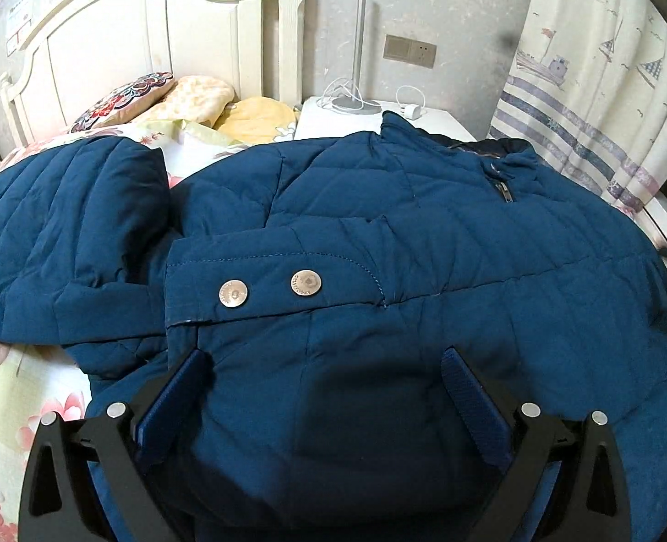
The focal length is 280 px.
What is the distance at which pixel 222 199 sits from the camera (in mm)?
177

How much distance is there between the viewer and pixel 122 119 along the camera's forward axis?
0.476 m

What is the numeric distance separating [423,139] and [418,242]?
0.544 feet

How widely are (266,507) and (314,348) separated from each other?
6.2cm

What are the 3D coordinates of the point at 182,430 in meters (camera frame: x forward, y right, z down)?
(0.081, -0.055, 0.059)

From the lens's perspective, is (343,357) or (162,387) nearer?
(162,387)

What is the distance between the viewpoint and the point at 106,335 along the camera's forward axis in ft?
0.302

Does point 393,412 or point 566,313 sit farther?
point 566,313

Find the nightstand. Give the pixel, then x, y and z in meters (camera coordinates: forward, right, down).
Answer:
(346, 118), at (0.696, 0.037, -0.416)

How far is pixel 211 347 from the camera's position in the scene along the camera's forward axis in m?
0.105

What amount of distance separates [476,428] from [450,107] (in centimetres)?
108.4

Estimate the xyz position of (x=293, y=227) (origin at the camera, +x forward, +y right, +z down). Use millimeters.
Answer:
(141, -20, -22)

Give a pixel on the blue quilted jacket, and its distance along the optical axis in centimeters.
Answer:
(369, 226), 14.4 centimeters

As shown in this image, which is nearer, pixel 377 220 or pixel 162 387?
pixel 162 387

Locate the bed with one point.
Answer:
(11, 400)

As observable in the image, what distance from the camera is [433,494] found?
0.229 feet

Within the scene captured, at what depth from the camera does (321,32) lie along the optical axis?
2.158ft

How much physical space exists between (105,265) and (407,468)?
0.156 m

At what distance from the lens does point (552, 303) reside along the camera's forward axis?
0.398 feet

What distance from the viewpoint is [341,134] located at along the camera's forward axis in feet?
2.058
